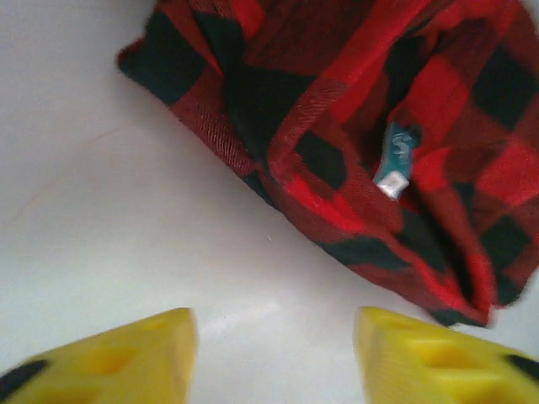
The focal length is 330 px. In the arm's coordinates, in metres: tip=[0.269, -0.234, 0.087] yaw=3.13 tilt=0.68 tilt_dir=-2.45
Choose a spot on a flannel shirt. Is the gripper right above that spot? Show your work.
Flannel shirt: pixel (461, 243)
Where the gripper would land: (199, 275)
Gap right in the image ≈ 0.120 m
Gap up in the image ≈ 0.010 m
Image right, in the arm's axes = (cos(yaw), sin(yaw)) = (cos(3.13), sin(3.13)) = (-1.000, 0.012)
Image up, in the arm's axes = (-sin(yaw), cos(yaw)) = (-0.012, -1.000)
Move = gap right * image right + gap up * image up = 0.120 * (-1.000, 0.012) + 0.010 * (-0.012, -1.000) = (-0.120, -0.009) m
Goal = tip + move = (0.269, -0.234) + (-0.120, -0.009) = (0.149, -0.243) m
Distance to move = sqrt((-0.120)^2 + (-0.009)^2) = 0.120 m
Lined up (within 0.02 m)? 0.120 >= 0.02, so no
